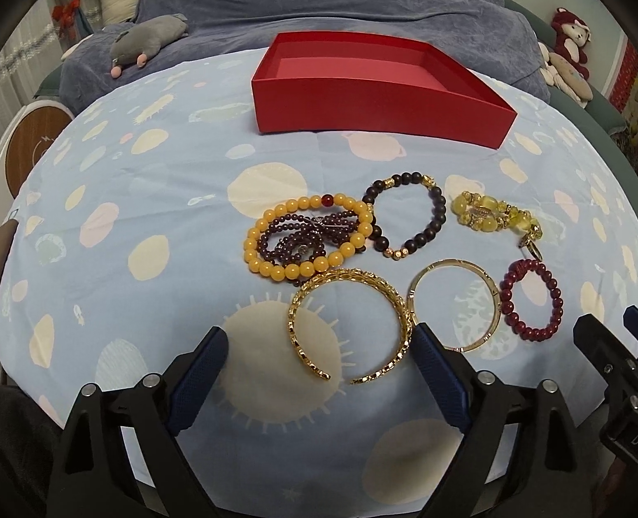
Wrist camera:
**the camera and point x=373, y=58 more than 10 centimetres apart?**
yes

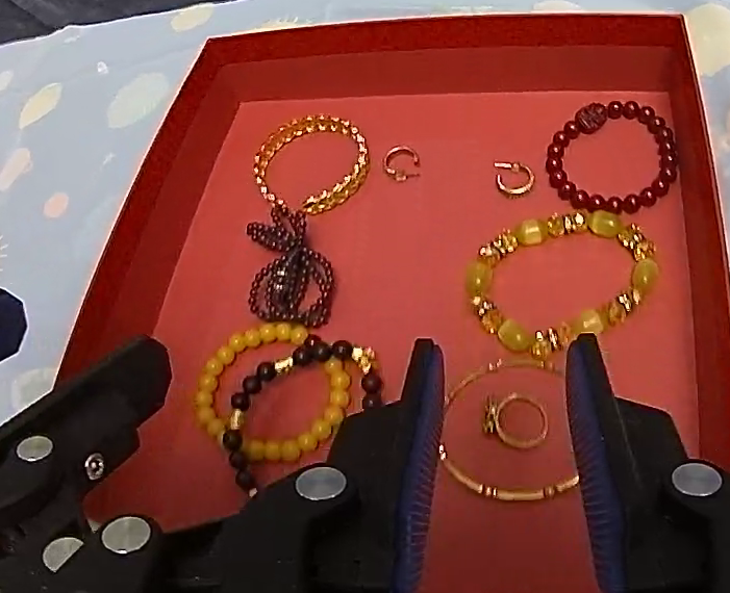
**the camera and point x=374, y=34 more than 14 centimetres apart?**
yes

